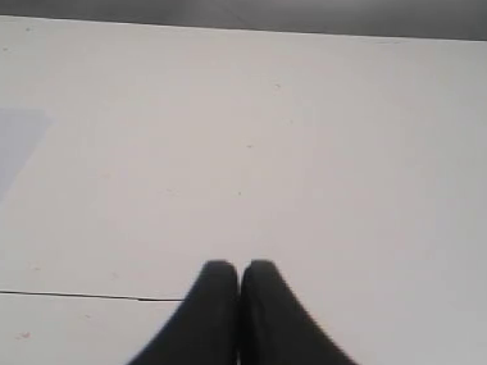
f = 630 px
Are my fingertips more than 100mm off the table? Yep.
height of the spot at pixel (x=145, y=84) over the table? 0mm.
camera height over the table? 261mm.
